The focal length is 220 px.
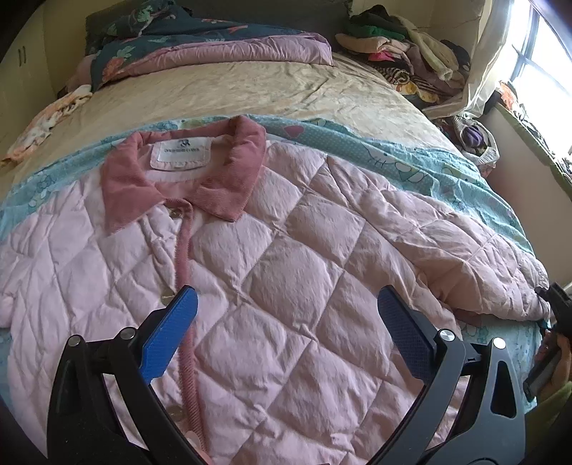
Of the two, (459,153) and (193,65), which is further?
(193,65)

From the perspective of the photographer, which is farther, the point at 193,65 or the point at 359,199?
the point at 193,65

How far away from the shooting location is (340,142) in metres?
0.338

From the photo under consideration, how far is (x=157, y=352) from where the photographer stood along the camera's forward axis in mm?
61

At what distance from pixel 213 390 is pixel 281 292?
0.323 ft

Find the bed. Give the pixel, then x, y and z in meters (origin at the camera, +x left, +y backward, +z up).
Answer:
(250, 89), at (0.095, -0.510, 0.376)

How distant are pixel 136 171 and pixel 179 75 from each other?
0.652m

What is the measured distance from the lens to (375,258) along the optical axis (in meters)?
0.200

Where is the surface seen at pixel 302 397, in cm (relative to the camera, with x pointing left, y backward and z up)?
(-1.2, -12.4, -12.2)

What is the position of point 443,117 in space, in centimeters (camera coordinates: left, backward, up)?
(-104.1, -103.0, 72.8)

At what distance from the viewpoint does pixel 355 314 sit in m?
0.168

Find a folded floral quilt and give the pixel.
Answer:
(200, 47)

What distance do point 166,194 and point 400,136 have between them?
0.506 metres

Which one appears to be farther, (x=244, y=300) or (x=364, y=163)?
(x=364, y=163)

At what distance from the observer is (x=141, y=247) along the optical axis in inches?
7.25

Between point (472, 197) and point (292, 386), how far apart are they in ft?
1.507

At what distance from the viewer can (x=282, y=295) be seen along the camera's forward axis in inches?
6.95

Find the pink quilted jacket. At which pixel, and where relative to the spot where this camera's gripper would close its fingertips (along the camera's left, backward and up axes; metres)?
(272, 286), offset (0.011, -0.050, -0.015)

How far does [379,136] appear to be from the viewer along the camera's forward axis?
429 millimetres

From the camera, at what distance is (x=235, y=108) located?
0.427 metres
